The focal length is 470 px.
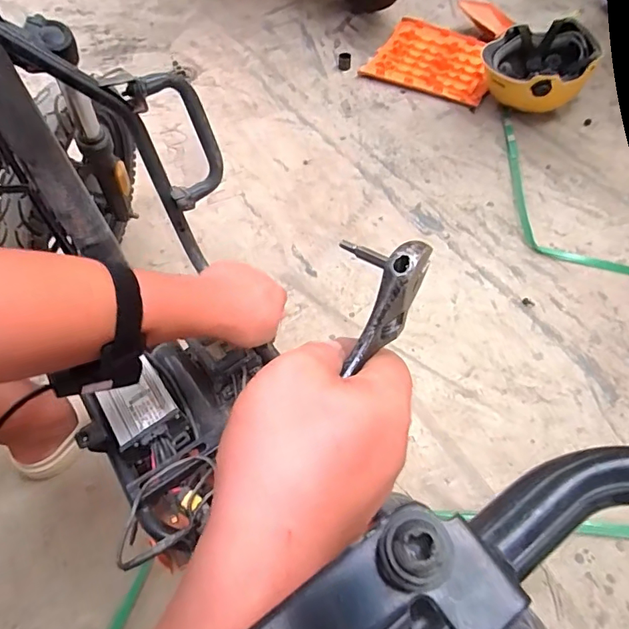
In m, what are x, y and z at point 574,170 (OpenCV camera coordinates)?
(0.595, -0.329, 1.084)

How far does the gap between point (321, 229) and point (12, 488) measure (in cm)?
71.1

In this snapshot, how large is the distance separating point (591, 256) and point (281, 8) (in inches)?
47.23

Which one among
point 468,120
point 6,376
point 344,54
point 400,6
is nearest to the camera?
point 6,376

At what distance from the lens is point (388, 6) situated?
1.459 metres

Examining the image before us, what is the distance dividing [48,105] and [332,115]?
74.8 centimetres

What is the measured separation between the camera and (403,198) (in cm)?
103.9

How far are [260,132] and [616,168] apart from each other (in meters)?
0.839

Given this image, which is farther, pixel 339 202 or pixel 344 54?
pixel 344 54

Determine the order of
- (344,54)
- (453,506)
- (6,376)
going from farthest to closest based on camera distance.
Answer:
(344,54) → (453,506) → (6,376)

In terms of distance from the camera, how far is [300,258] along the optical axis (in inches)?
38.01

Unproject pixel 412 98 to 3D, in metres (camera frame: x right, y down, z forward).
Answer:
(0.257, -0.565, 1.237)

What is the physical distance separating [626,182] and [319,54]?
869mm

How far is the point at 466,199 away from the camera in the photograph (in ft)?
3.439

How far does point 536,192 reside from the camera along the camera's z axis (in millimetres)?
1050

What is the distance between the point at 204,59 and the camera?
1.351m

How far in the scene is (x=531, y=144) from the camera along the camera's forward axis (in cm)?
111.9

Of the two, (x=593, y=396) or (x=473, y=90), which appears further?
(x=473, y=90)

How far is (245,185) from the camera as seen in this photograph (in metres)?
1.085

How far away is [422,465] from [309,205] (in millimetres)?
586

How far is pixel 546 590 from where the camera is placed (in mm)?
660

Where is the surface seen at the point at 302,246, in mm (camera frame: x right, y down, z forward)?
(-24, -140, 979)

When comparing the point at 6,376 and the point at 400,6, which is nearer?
the point at 6,376
